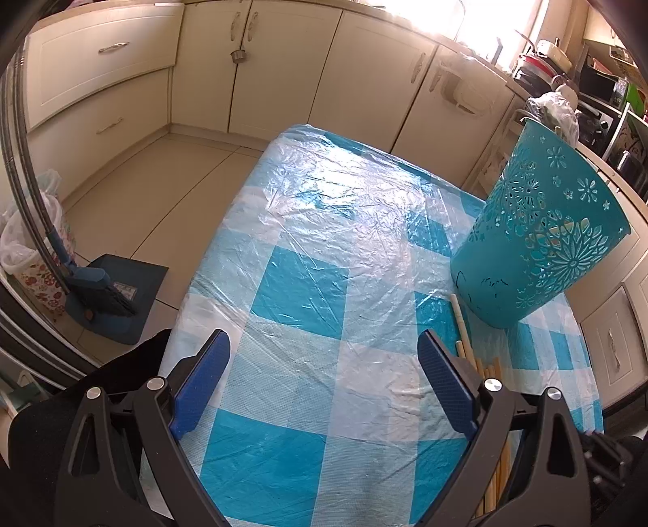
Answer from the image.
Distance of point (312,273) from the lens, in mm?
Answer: 165 mm
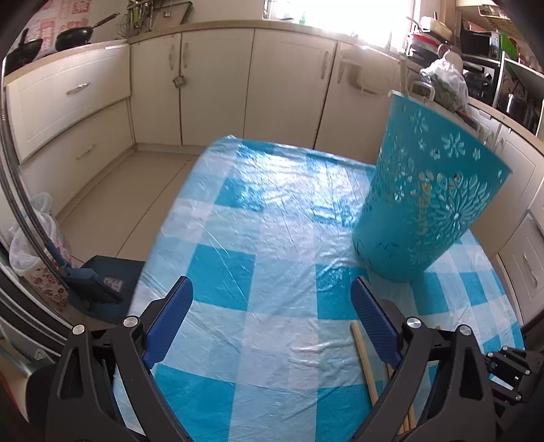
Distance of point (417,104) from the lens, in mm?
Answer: 97 mm
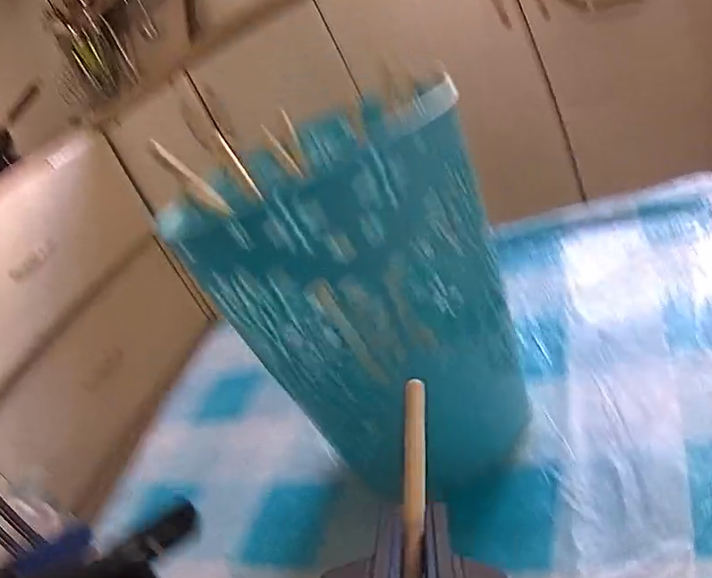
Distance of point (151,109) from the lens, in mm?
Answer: 1263 mm
